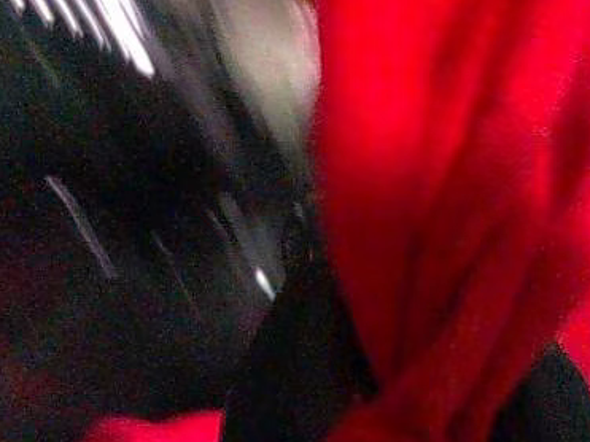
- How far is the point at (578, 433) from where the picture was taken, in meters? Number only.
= 0.061
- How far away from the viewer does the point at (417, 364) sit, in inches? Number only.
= 2.5
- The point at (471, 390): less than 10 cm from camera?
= yep
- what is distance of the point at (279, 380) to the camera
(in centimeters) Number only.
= 6.5
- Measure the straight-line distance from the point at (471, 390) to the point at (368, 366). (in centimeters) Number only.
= 1.0
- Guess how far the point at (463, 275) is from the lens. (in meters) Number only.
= 0.061
